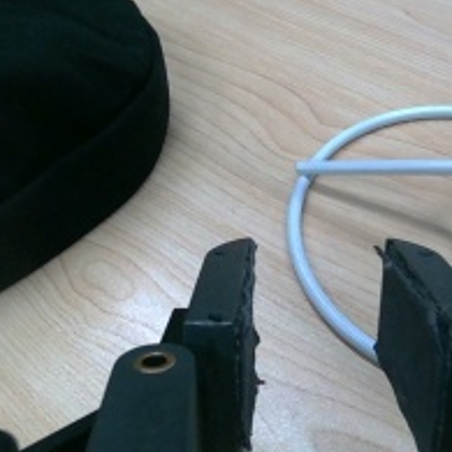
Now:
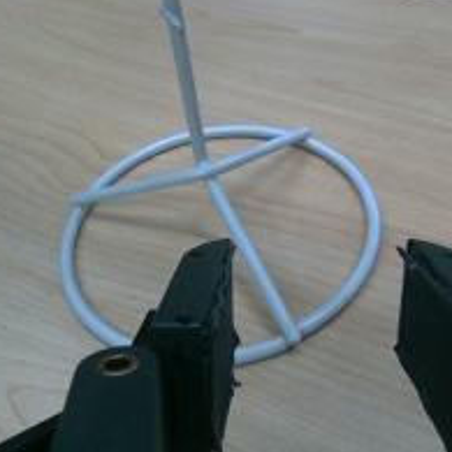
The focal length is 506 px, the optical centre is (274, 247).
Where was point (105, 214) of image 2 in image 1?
[329, 188]
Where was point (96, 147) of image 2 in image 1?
[311, 108]
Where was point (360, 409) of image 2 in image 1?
out of view
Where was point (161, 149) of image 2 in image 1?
[387, 122]
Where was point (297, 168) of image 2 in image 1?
out of view
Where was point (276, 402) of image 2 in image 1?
out of view
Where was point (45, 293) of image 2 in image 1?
[271, 269]
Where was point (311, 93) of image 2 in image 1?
out of view
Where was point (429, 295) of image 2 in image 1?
on the gripper
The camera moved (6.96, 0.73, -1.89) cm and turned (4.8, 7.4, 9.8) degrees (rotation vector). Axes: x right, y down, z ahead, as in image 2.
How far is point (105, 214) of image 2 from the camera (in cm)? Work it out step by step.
In image 1: (329, 188)
Lens distortion: small
Without the rotation = (329, 188) rotated by (-4.8, -7.4, -9.8) degrees = (256, 228)
Shift in x = 256 − 105 = 151 px
Pixels from centre = 256 − 274 = -18 px
Depth = (focal length × move right − pixels from centre × move ahead) / shift = (506 × 6.96 − (-18) × (-1.89)) / 151 = (3521.76 − 34.02) / 151 = 3487.74 / 151 = 23.1 cm
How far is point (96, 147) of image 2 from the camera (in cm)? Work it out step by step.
In image 1: (311, 108)
Lens distortion: small
Without the rotation = (311, 108) rotated by (-4.8, -7.4, -9.8) degrees = (226, 154)
Shift in x = 226 − 96 = 130 px
Pixels from centre = 226 − 274 = -48 px
Depth = (focal length × move right − pixels from centre × move ahead) / shift = (506 × 6.96 − (-48) × (-1.89)) / 130 = (3521.76 − 90.72) / 130 = 3431.04 / 130 = 26.4 cm
